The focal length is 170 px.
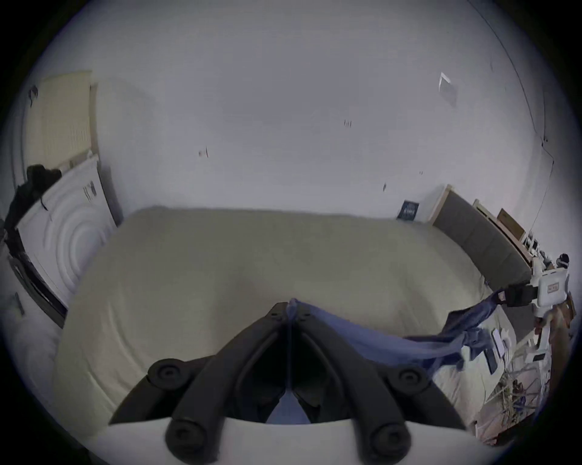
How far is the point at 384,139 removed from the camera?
2.357ft

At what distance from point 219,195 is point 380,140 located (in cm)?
86.6

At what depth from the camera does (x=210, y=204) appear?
2.703 feet

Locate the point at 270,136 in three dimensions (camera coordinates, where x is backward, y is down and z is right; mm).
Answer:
(-672, -423, -90)

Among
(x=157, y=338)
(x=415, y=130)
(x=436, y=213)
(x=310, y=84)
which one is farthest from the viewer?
(x=436, y=213)

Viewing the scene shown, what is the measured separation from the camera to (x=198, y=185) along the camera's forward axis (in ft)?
2.471

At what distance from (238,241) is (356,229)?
1.854 ft

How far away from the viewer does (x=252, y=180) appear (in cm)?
78.4

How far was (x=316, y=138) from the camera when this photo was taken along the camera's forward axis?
70.0cm

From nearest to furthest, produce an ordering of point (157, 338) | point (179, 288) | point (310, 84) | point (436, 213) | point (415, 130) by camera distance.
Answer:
point (157, 338), point (179, 288), point (310, 84), point (415, 130), point (436, 213)

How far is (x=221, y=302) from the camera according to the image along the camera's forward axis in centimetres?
41.3

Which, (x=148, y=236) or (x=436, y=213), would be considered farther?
(x=436, y=213)

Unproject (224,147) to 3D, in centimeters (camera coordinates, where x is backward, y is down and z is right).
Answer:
(-67.0, -38.2, -29.8)

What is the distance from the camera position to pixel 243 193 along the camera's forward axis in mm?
816

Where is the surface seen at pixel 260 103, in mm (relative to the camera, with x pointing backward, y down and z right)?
(-574, -541, -129)

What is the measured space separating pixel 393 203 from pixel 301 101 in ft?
2.652

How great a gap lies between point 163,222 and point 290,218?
604mm

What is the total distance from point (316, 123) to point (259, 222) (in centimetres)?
51.8

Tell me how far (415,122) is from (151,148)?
1386 mm

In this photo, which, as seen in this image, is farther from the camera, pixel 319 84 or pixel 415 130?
pixel 415 130

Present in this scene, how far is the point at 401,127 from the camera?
67.7 cm

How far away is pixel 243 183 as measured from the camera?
0.787 metres

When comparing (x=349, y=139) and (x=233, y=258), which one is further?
(x=349, y=139)
